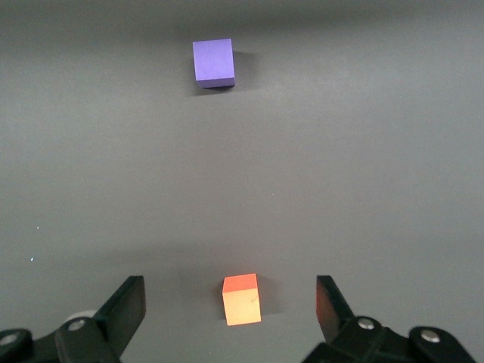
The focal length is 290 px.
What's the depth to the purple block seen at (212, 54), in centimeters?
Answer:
~45.2 cm
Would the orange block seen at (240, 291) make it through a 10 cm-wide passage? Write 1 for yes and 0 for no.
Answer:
1
